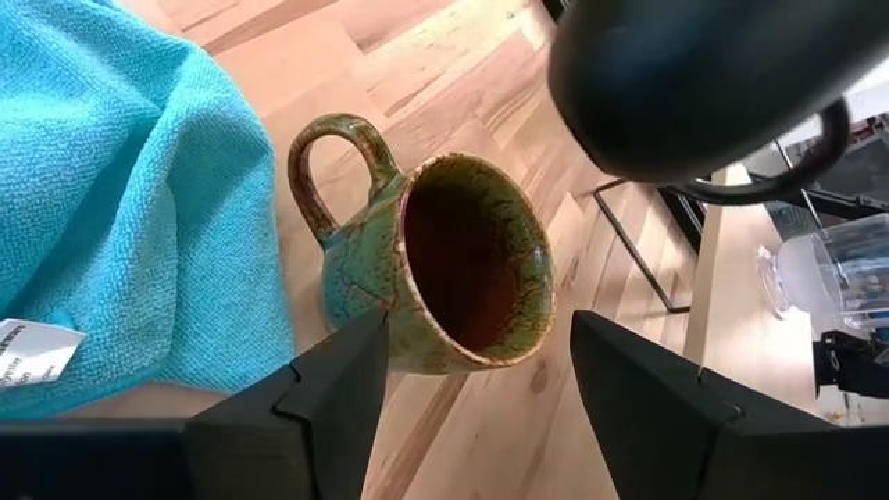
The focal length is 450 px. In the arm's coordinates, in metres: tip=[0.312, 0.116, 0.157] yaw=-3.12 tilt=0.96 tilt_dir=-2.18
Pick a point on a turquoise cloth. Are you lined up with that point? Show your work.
Turquoise cloth: pixel (140, 264)
Going straight down, the gripper lands at: (252, 385)
Offset right in the picture ≈ -0.064 m
Offset up in the picture ≈ 0.041 m
Picture right, in the arm's axes = (cos(yaw), sin(yaw)) = (cos(-3.12), sin(-3.12)) = (-1.000, -0.022)
Picture up, in the arm's axes = (-sin(yaw), cos(yaw)) = (0.022, -1.000)
Move = offset right · picture right + offset up · picture up = -0.064 · (-1.000, -0.022) + 0.041 · (0.022, -1.000) = (0.065, -0.040) m
Target = tip + move = (0.312, 0.116) + (0.065, -0.040) = (0.377, 0.076) m
Length of the move = √(0.065² + (-0.040)²) = 0.076 m
Lined up (within 0.02 m)? 0.076 ≥ 0.02, so no
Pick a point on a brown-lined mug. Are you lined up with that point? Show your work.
Brown-lined mug: pixel (436, 256)
Going straight down, the gripper lands at: (252, 385)
Offset right in the picture ≈ 0.080 m
Offset up in the picture ≈ 0.077 m
Picture right, in the arm's axes = (cos(yaw), sin(yaw)) = (cos(-3.12), sin(-3.12)) = (-1.000, -0.022)
Picture up, in the arm's axes = (-sin(yaw), cos(yaw)) = (0.022, -1.000)
Move = offset right · picture right + offset up · picture up = 0.080 · (-1.000, -0.022) + 0.077 · (0.022, -1.000) = (-0.078, -0.079) m
Target = tip + move = (0.312, 0.116) + (-0.078, -0.079) = (0.234, 0.037) m
Length of the move = √((-0.078)² + (-0.079)²) = 0.111 m
Lined up (within 0.02 m)? 0.111 ≥ 0.02, so no
